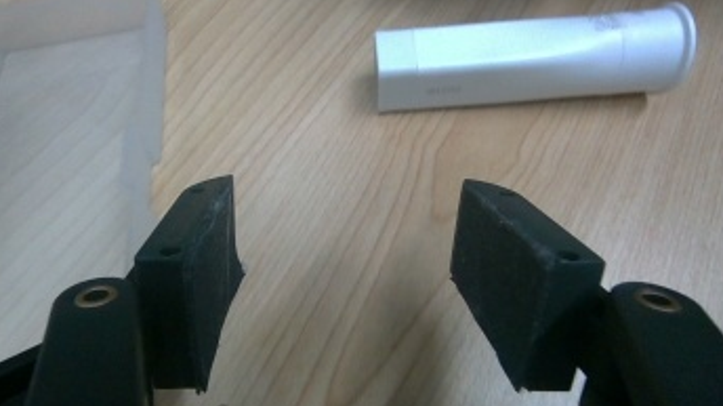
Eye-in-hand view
The white tube is roughly 2.4 centimeters across.
The actual length of the white tube is close to 9.0 centimeters.
The distance between the camera and the white tube comes out to 13.5 centimeters.
